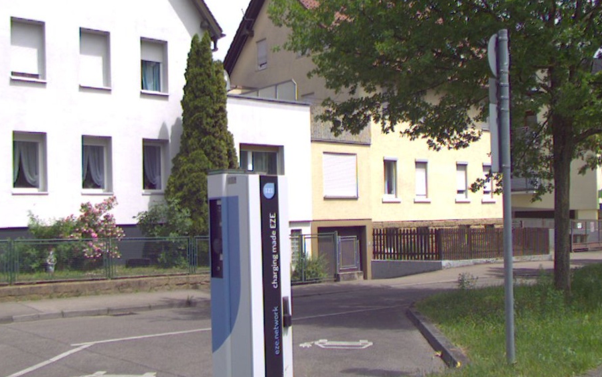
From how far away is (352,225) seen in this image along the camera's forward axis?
2512 centimetres

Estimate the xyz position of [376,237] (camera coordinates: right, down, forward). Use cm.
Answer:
(277, 175, 2542)

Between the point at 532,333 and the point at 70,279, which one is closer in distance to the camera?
the point at 532,333

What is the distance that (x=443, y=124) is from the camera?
1617cm

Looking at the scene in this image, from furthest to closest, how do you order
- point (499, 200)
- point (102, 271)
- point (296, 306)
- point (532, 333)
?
1. point (499, 200)
2. point (102, 271)
3. point (296, 306)
4. point (532, 333)

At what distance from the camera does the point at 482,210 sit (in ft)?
102

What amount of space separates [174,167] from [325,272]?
6424 mm

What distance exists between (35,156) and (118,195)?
8.32 ft

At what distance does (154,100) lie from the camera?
1975cm

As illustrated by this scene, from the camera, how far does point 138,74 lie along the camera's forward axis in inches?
764

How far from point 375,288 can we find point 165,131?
7637mm

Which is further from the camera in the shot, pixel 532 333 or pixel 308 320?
pixel 308 320

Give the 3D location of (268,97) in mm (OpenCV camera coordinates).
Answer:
(-1124, -2872, 22020)

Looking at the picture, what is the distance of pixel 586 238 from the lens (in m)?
37.6

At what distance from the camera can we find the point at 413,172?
2789cm

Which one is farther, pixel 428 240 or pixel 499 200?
pixel 499 200

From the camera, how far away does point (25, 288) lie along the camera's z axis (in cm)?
1407

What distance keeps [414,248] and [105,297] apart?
13810 mm

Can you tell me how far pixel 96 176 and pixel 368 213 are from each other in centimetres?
1061

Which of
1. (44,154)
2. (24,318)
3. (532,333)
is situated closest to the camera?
(532,333)

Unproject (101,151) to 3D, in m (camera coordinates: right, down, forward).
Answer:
(-5.91, -1.07, 19.17)

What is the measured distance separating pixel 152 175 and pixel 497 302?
12.0 metres

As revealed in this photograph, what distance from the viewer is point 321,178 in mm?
23720
